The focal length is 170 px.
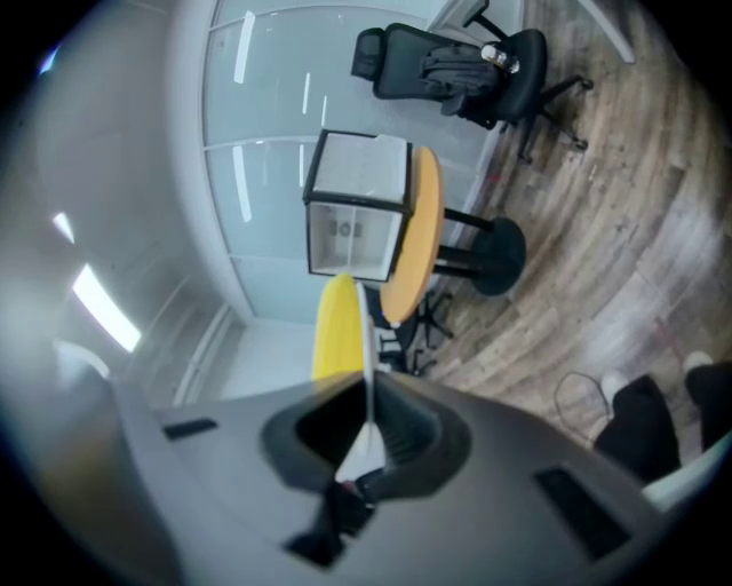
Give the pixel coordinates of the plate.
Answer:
(366,342)

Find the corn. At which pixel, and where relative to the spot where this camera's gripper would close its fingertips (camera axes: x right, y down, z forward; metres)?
(334,325), offset (-0.021, -0.024, 0.030)

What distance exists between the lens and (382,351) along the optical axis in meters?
1.75

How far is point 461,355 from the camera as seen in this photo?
1203 mm

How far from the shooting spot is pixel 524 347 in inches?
27.40

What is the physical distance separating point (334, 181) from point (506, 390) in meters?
1.37

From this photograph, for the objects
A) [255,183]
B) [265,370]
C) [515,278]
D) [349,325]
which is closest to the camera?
[349,325]

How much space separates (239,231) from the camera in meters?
1.38

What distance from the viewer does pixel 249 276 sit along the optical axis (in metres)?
1.74

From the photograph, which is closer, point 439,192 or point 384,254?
point 439,192

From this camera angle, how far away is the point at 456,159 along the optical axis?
1.00m

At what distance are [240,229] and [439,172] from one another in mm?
1719

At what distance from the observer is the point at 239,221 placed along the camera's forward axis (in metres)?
1.32

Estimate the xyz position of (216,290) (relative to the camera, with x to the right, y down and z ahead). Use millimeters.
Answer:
(-2058, -2, 1883)

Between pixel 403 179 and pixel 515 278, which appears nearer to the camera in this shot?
pixel 403 179

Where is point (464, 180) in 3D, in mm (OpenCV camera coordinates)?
(747, -853, 1093)

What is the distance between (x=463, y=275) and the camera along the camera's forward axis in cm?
115.0

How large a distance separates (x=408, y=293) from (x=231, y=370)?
2.57 meters

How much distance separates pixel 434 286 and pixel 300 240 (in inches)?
56.30
